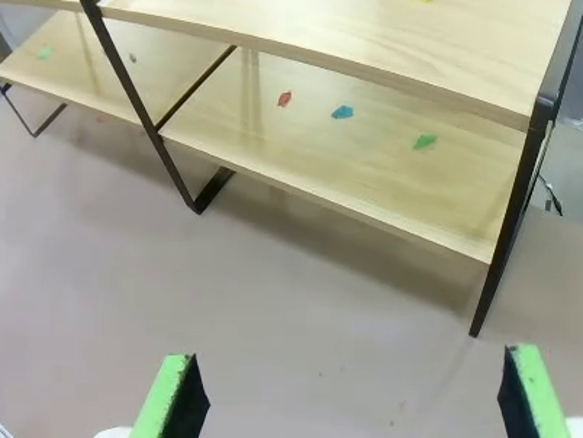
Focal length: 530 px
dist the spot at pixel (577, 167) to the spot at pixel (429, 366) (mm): 1473
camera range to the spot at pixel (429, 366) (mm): 548
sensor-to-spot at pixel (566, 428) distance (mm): 92
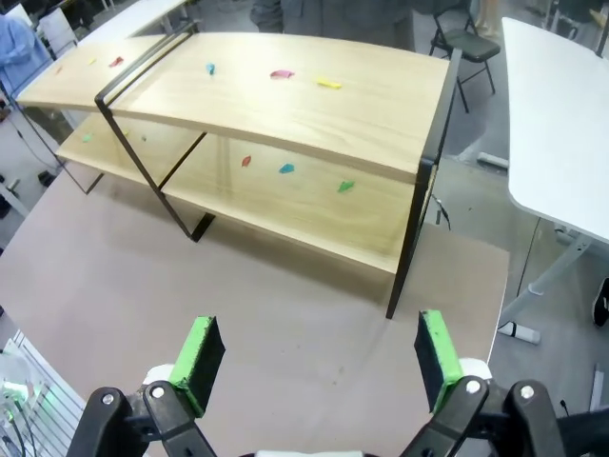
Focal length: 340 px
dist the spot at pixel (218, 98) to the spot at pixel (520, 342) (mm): 1551
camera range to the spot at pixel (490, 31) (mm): 2375
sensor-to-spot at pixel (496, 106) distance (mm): 2048
